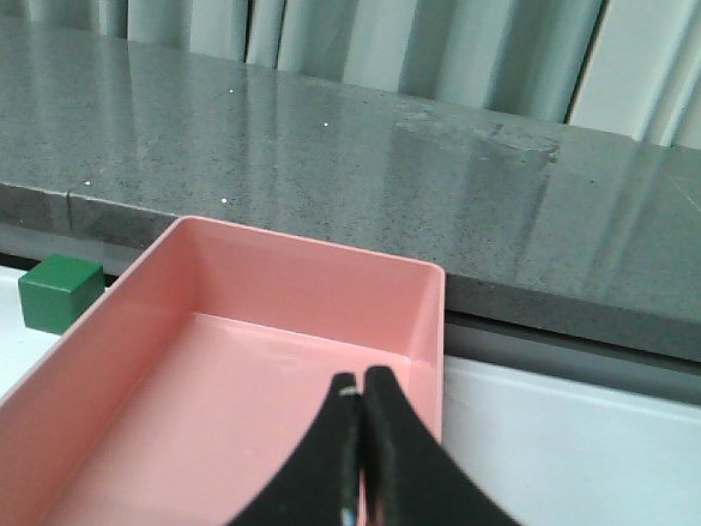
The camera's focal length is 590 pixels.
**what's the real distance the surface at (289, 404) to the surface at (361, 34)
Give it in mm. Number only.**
824

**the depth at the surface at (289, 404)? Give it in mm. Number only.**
483

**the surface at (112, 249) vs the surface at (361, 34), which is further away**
surface at (361, 34)

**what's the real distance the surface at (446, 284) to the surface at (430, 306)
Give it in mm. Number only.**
41

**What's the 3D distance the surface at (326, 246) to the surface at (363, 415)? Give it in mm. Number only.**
426

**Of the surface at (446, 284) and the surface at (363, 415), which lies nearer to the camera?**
surface at (363, 415)

